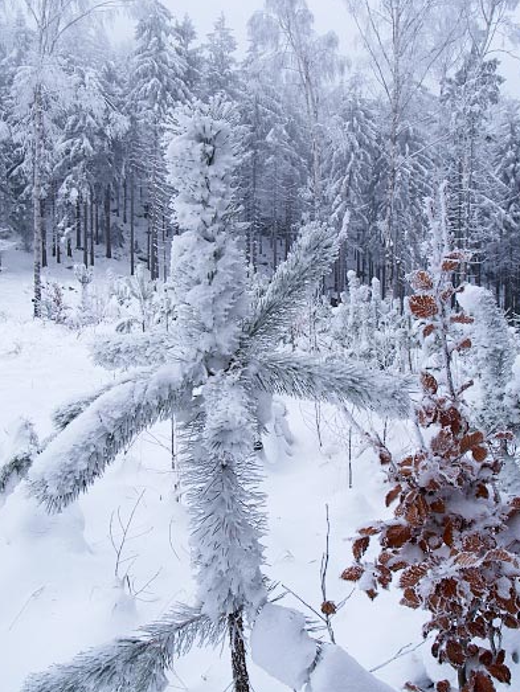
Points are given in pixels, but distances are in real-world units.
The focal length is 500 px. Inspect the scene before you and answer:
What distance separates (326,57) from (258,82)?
11.7 metres

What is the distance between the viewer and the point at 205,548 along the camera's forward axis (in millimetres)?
1135

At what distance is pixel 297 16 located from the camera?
43.7ft

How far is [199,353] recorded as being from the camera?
1.17 metres

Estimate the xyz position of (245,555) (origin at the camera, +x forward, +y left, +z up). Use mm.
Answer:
(1141, 30, -461)

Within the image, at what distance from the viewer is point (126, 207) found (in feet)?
102

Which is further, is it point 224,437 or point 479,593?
point 479,593

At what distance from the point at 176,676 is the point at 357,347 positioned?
15.7ft

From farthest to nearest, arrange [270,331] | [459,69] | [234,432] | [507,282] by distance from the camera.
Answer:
[507,282], [459,69], [270,331], [234,432]

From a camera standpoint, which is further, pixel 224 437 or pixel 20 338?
pixel 20 338

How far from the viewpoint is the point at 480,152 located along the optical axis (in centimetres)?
1515

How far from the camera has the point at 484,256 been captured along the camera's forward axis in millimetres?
21605

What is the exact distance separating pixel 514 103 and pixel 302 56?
17.4 metres

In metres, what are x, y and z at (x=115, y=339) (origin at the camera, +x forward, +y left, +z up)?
(1.28, 0.36, 0.02)

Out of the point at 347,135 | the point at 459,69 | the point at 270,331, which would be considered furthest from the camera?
the point at 347,135

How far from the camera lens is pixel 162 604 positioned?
3078 mm

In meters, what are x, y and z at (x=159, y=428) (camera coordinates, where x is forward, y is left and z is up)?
(5.96, 1.15, -0.94)

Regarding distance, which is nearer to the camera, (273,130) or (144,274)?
(144,274)

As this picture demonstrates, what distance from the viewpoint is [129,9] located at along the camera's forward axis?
13.1m

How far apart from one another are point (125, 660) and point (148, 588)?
2.25 meters

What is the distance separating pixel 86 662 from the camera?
1184 mm

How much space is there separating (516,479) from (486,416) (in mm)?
350

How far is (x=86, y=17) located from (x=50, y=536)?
15168 mm
